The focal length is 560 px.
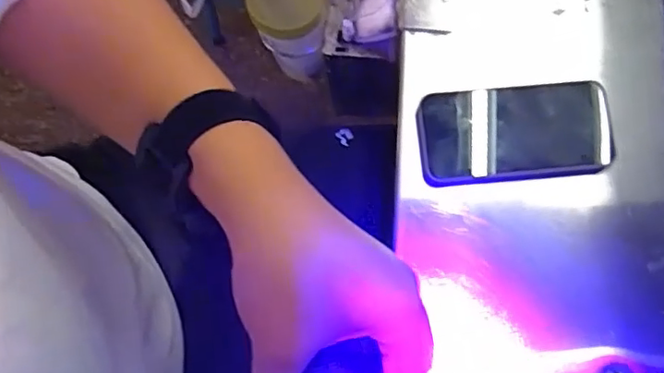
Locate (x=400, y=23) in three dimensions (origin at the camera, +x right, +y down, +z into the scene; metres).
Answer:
(0.064, -0.147, 0.507)

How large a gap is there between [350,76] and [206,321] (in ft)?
0.933

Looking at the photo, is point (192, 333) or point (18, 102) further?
point (192, 333)

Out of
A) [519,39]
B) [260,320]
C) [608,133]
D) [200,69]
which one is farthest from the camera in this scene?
[519,39]

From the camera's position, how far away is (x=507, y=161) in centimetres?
45.0

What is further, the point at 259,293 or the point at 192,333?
the point at 192,333

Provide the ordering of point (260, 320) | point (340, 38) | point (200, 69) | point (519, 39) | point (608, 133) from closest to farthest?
1. point (260, 320)
2. point (200, 69)
3. point (608, 133)
4. point (519, 39)
5. point (340, 38)

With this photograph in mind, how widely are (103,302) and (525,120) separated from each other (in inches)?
13.46

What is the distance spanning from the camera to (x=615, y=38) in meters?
0.489

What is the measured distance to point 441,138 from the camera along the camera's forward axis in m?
0.464

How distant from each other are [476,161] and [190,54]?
23.9 centimetres

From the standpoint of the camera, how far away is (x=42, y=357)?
293mm

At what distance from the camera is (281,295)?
0.882ft

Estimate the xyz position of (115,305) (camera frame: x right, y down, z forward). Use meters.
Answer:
(-0.139, 0.078, 0.385)

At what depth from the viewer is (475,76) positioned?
0.522 metres

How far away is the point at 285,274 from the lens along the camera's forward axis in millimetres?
269

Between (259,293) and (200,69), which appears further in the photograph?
(200,69)

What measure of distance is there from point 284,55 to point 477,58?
8.18 inches

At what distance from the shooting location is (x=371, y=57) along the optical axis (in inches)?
22.22

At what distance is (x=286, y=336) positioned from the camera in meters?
0.267

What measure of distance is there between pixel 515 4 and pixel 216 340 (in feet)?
1.333

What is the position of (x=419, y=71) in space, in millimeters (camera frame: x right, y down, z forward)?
(86, -110, 535)

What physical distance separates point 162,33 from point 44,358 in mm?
178
